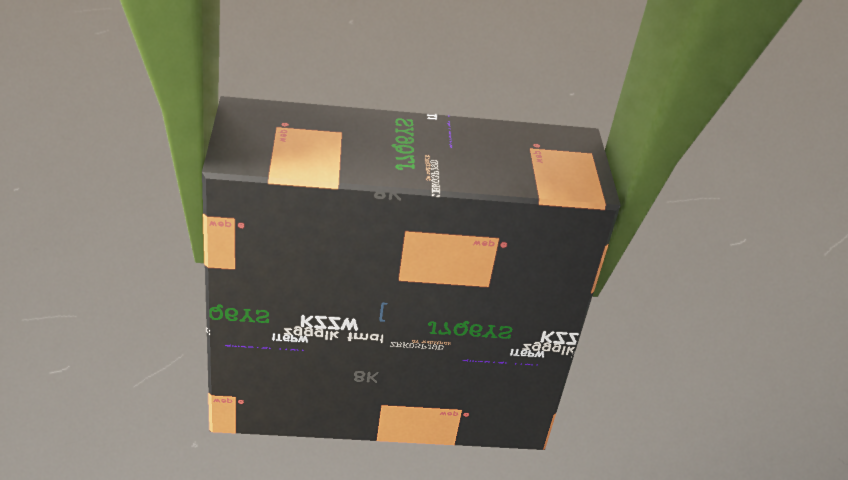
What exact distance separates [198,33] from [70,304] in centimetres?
42.2

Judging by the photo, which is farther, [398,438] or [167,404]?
[167,404]

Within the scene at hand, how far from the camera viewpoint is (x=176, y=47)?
0.168 meters

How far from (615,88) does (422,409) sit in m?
0.485

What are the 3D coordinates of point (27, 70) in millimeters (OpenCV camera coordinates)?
(-300, -128, 755)

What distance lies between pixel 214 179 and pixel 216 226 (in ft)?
0.037

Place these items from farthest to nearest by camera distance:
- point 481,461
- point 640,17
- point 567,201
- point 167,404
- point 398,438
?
point 640,17
point 167,404
point 481,461
point 398,438
point 567,201

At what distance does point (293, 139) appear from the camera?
0.196m

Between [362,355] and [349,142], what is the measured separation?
0.048 m

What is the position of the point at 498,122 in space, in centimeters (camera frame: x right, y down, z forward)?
(1.6, -2.5, 21.0)

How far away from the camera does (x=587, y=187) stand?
0.195 m

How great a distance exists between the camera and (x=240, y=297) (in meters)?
0.204

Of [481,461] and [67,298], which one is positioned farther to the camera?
[67,298]

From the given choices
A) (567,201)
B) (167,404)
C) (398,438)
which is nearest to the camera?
(567,201)

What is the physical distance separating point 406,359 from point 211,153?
0.205ft

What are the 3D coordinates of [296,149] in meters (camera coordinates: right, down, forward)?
(-0.025, -0.018, 0.194)

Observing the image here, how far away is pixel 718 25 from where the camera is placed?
166 mm

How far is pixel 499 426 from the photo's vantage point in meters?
0.232

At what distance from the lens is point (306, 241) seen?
19.5cm

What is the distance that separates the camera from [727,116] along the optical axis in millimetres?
638

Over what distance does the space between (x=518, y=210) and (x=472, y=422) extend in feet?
0.206

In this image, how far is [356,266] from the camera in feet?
0.654

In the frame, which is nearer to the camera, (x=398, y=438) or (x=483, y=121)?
(x=483, y=121)
